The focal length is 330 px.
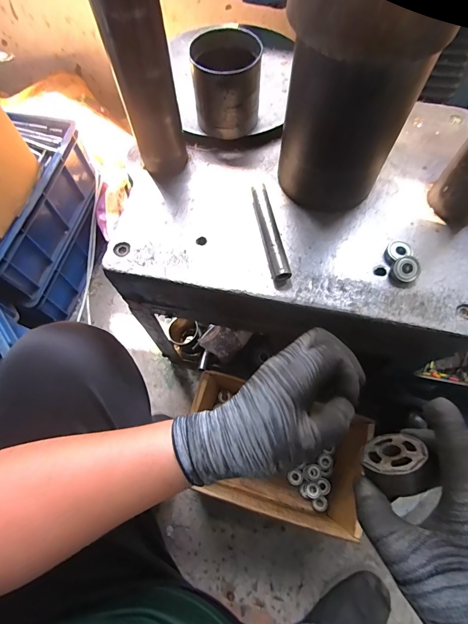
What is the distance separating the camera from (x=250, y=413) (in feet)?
0.854

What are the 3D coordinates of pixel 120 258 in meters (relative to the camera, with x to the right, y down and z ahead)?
(-0.143, -0.068, 0.420)

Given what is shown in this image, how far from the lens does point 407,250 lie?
40.2cm

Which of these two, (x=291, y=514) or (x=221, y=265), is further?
(x=291, y=514)

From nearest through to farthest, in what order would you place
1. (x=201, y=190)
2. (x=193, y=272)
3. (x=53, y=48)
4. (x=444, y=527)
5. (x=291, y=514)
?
(x=444, y=527)
(x=193, y=272)
(x=201, y=190)
(x=291, y=514)
(x=53, y=48)

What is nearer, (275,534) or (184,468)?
(184,468)

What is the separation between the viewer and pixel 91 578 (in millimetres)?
338

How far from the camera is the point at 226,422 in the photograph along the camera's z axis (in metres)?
0.270

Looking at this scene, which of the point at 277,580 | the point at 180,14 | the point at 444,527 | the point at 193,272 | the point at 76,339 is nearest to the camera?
the point at 444,527

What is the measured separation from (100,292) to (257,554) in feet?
2.299

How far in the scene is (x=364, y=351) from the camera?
578mm

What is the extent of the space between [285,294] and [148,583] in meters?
0.342

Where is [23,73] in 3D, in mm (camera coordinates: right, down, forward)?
(-621, -705, 985)

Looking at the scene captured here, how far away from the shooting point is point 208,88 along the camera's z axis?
40.6cm

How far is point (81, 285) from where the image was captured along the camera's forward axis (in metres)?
0.875

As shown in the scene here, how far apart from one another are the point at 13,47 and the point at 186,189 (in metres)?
0.905

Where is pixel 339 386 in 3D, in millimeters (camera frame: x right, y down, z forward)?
(87, 61, 274)

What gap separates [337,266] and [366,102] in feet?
0.560

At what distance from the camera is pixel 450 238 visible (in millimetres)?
418

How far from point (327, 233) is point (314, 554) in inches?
24.72

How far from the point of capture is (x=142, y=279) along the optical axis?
422 millimetres

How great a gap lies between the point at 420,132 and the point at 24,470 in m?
0.626

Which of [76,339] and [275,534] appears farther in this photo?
[275,534]
